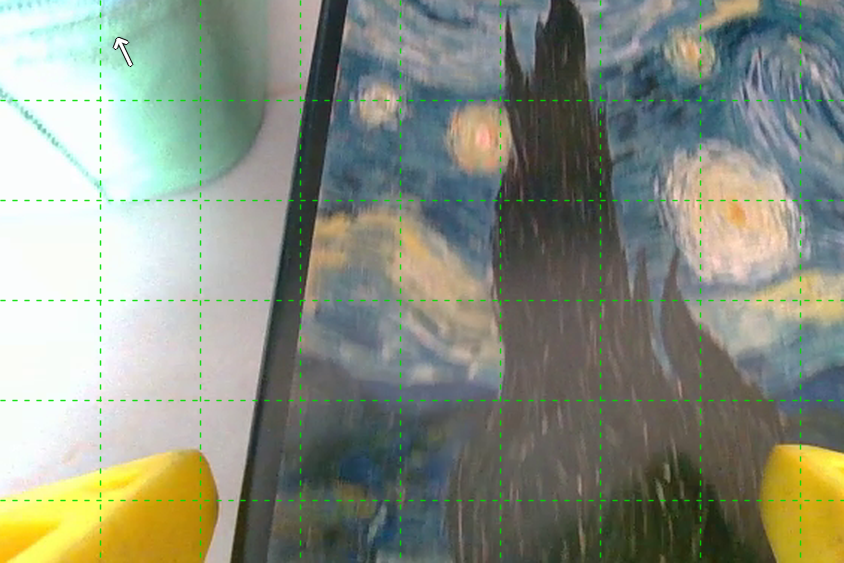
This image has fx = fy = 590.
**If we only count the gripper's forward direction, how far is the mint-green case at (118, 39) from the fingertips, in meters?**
0.067

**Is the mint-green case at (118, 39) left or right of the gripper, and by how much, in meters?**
left by 0.081

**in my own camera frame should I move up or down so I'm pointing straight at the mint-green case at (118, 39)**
up

